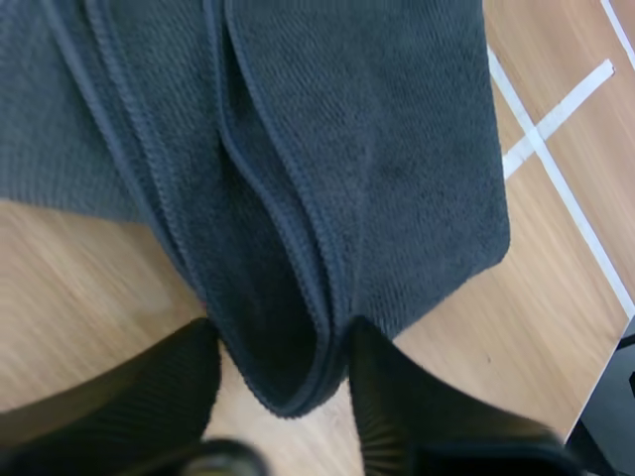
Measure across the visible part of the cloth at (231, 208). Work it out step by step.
Physical span ≈ 15.9 cm
Endpoints: (68, 208), (505, 208)
Span in the image = 505 - 68 = 437 px
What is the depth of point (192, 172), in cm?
11.6
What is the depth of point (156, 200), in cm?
11.2
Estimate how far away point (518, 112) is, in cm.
23.8
